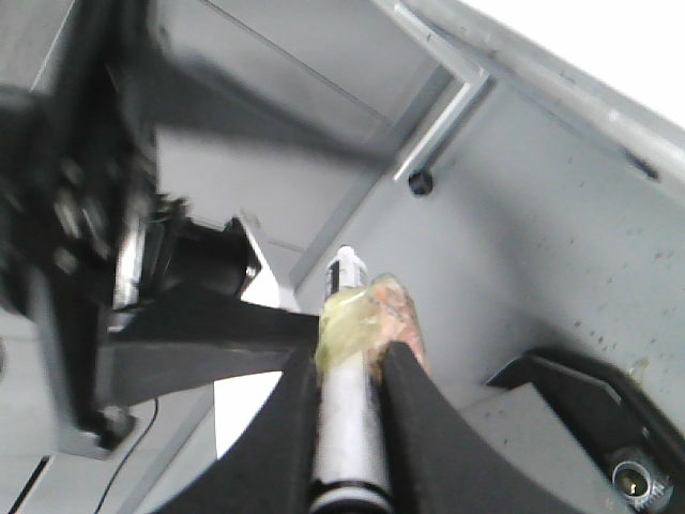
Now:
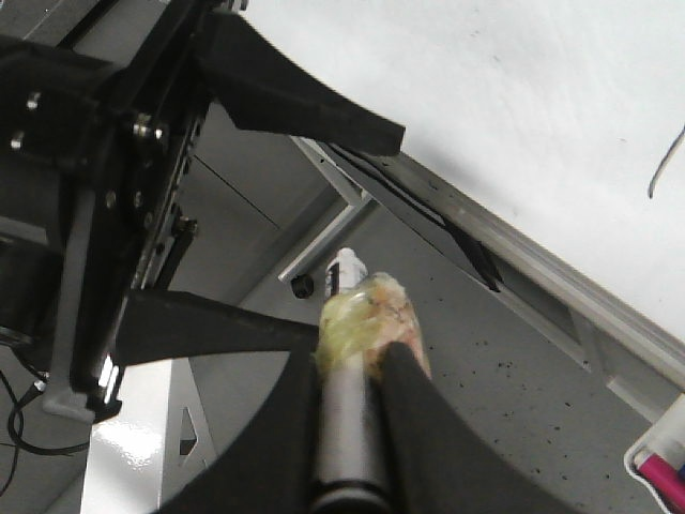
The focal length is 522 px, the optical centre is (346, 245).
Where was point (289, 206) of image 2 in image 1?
[398, 95]
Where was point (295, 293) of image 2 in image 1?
[414, 192]
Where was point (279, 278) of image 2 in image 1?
[394, 179]
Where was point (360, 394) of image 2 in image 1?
moved
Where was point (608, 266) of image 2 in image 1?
out of view
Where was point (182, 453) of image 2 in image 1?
hidden
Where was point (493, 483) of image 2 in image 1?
on the gripper
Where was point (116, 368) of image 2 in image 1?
moved
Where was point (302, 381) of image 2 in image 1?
on the gripper
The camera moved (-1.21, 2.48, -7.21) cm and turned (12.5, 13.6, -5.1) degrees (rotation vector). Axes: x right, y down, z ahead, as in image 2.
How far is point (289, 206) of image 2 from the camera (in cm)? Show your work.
Match in image 1: (398, 95)
Lens distortion: small
Corrected for the turn = (398, 95) rotated by (-12.5, -13.6, 5.1) degrees = (281, 212)
Disparity in x = 281 - 289 = -8 px, too small to triangulate
Estimated depth ≈ 134.4 cm
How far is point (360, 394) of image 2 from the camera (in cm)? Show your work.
Match in image 1: it moved, so can't triangulate
Estimated depth ≈ 9.3 cm
